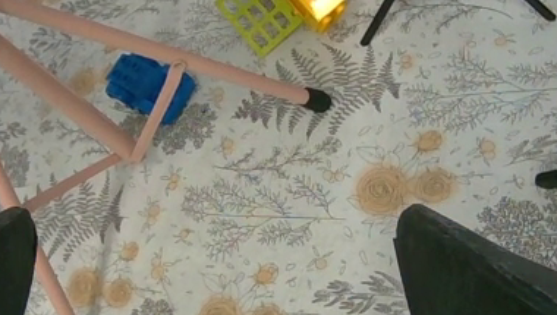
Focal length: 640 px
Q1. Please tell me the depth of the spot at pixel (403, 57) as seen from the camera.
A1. About 57.4 cm.

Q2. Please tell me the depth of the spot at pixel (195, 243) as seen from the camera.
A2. About 56.8 cm.

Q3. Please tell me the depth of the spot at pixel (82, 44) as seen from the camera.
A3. About 72.5 cm.

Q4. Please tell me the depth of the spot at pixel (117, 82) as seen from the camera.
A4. About 63.3 cm.

